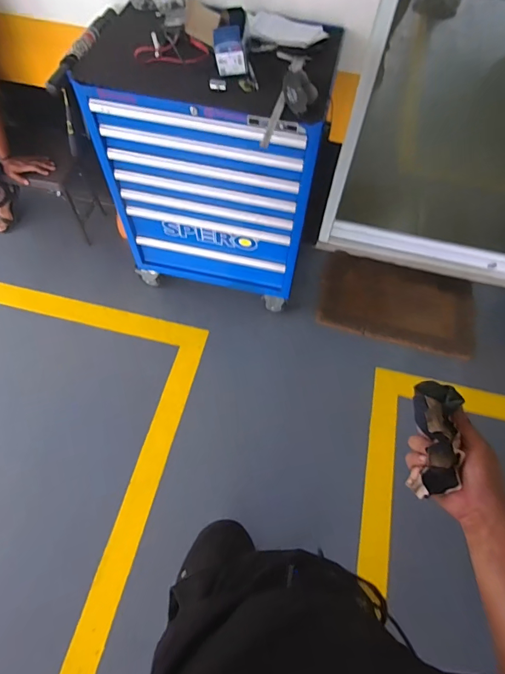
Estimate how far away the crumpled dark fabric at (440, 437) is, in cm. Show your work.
Opposite edges: (435, 381), (427, 498)
Actual size: about 14.7 cm
Size in pixels = sqrt((435 - 427)^2 + (498 - 381)^2) = 117 px
Focal length: about 400 px
Distance = focal length * actual size / size in pixels = 400 * 14.7 / 117 = 50.3 cm
